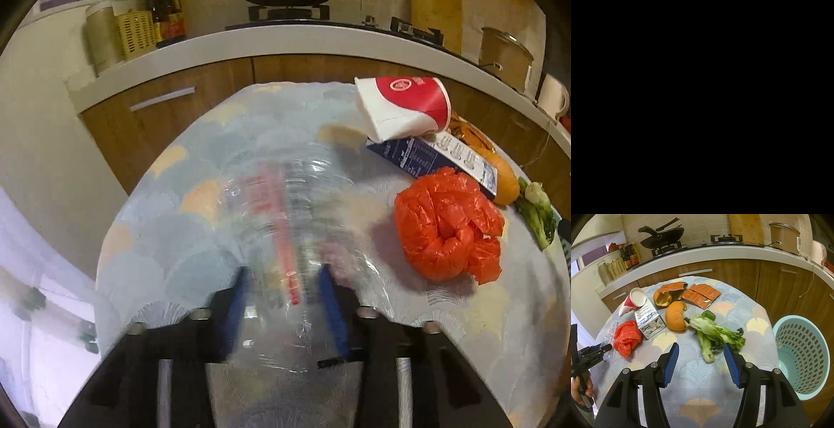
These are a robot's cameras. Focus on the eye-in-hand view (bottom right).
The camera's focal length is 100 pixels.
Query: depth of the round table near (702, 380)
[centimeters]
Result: 13.5 cm
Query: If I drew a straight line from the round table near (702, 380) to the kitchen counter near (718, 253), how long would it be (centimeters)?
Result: 40.7 cm
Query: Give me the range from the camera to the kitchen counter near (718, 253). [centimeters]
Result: 32.9 cm
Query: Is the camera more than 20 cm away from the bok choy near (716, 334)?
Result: no
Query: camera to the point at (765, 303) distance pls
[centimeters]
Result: 50.9 cm
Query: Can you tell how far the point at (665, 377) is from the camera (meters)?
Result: 0.062 m
